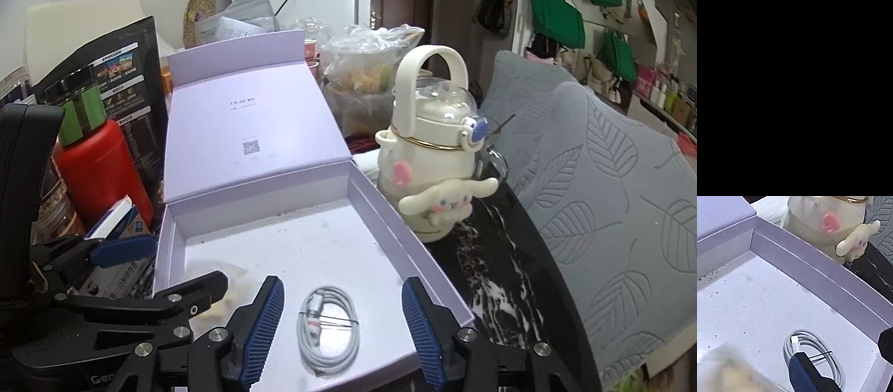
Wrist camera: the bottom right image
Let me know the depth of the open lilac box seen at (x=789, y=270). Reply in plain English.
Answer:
In camera coordinates, the open lilac box seen at (x=789, y=270) has a depth of 11.4 inches.
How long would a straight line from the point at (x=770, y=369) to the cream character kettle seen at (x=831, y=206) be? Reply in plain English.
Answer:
The 3D distance between the point at (x=770, y=369) and the cream character kettle seen at (x=831, y=206) comes to 6.8 inches.
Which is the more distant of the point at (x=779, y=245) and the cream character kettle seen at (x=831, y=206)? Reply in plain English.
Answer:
Between the point at (x=779, y=245) and the cream character kettle seen at (x=831, y=206), the one lying at greater depth is the point at (x=779, y=245).
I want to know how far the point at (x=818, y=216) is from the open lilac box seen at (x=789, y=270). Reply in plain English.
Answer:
The distance separating the point at (x=818, y=216) and the open lilac box seen at (x=789, y=270) is roughly 3.2 inches.
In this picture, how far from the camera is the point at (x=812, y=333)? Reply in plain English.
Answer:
The image puts the point at (x=812, y=333) at a depth of 9.5 inches.
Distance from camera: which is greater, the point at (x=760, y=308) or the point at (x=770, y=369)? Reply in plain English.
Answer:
Between the point at (x=760, y=308) and the point at (x=770, y=369), the greater distance from the camera belongs to the point at (x=760, y=308).
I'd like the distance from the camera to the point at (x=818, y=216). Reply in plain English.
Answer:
The depth of the point at (x=818, y=216) is 9.4 inches.
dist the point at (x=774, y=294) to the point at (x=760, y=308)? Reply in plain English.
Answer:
The Euclidean distance from the point at (x=774, y=294) to the point at (x=760, y=308) measures 1.1 inches.
